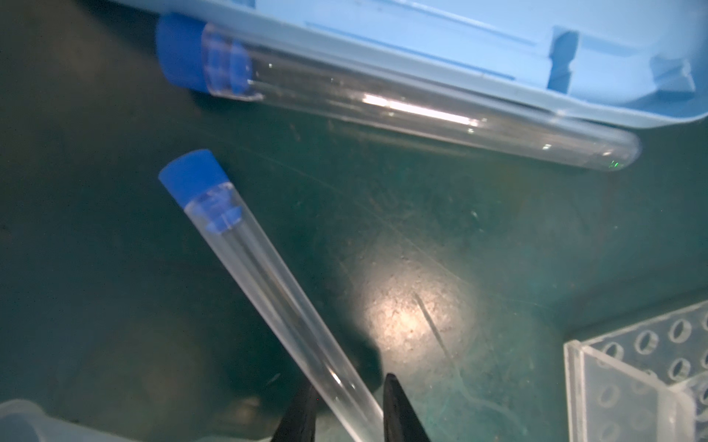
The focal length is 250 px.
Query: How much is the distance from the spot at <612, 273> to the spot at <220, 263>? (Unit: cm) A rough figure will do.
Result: Best guess: 16 cm.
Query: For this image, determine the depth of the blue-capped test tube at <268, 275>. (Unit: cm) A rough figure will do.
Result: About 9 cm from the camera.
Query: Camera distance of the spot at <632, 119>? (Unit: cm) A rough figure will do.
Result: I'd say 10 cm.
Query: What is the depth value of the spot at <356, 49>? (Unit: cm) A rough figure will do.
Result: The camera is 8 cm from the spot at <356, 49>.
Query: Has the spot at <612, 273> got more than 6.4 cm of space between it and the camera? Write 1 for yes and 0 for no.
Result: 1
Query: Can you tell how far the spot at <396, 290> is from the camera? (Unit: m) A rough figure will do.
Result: That's 0.10 m.
